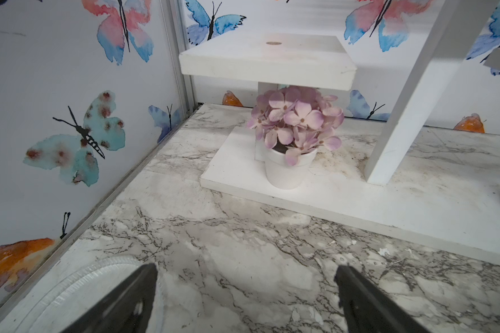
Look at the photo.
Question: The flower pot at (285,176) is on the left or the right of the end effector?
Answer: Right.

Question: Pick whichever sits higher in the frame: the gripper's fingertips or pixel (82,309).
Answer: The gripper's fingertips.

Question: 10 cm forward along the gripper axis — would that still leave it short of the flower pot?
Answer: Yep.

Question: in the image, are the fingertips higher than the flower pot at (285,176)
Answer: Nope.

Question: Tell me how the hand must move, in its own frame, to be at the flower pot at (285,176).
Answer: Right 4.9 cm; down 2.7 cm; forward 13.9 cm.

